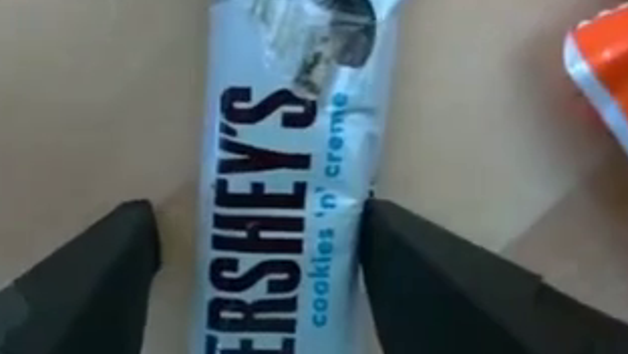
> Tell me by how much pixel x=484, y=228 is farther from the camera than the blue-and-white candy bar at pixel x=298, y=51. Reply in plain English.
That's about 2.6 cm.
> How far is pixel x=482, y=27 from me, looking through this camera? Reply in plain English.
11.0 cm or so.
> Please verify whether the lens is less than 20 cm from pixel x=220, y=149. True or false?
True.
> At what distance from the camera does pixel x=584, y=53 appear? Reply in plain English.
I'd say 10.3 cm.
